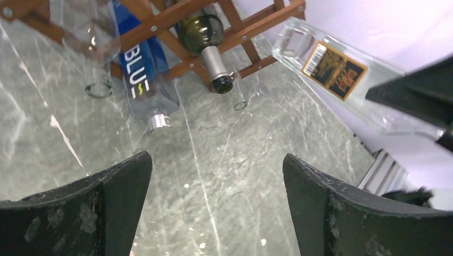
With a reach of 6 inches from the fingertips, would the gripper be able to touch the blue bottle at 153,101 without moving the arm?
Options: No | Yes
No

Robot gripper question: is the wine rack at 27,10 more than 22 inches from the fingertips in a straight line?
Options: Yes | No
No

